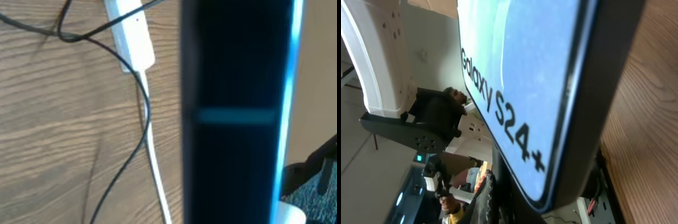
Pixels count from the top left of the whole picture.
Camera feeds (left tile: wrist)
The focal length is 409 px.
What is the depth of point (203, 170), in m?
0.047
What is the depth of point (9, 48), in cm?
43.8
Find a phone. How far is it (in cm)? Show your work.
Position in the image: (241, 131)
Endpoints: (182, 167), (280, 169)
Size in pixels = sqrt((280 - 182)^2 + (169 - 167)^2) = 98 px
True size: about 1.1 cm
Depth = focal length * true size / size in pixels = 409 * 1.1 / 98 = 4.6 cm
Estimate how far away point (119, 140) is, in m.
0.598
